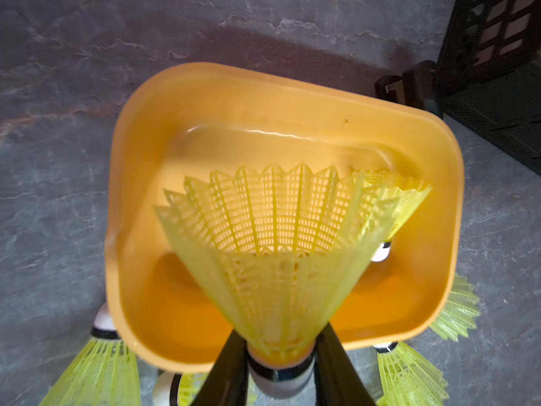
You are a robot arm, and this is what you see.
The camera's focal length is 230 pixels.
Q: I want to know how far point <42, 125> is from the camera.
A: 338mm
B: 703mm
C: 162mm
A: C
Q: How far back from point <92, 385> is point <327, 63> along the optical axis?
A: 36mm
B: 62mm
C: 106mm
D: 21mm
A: B
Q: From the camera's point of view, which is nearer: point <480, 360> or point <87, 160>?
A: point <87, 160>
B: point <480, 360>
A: A
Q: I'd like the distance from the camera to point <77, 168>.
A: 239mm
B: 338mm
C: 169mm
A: C
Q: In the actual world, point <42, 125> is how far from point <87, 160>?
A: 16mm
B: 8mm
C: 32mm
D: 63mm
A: C
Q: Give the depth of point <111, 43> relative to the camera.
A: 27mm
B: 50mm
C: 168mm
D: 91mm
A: C
